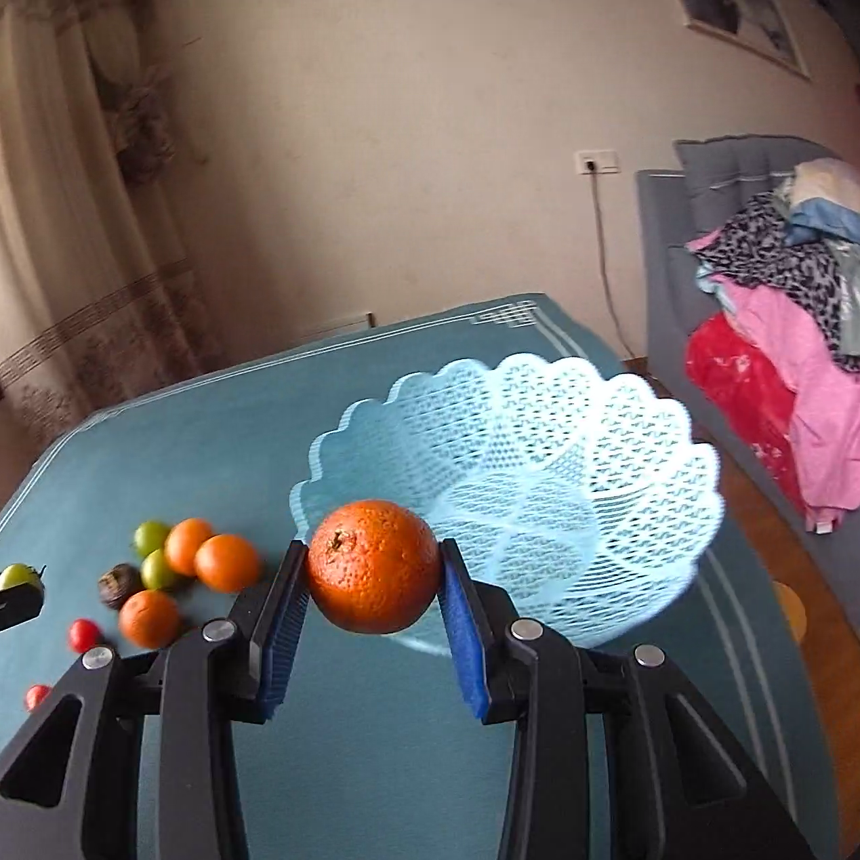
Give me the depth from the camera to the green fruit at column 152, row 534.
278 millimeters

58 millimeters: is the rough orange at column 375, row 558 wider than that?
no

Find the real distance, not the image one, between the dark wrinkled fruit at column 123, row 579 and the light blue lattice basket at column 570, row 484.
318 millimeters

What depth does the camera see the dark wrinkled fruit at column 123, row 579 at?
256 millimeters

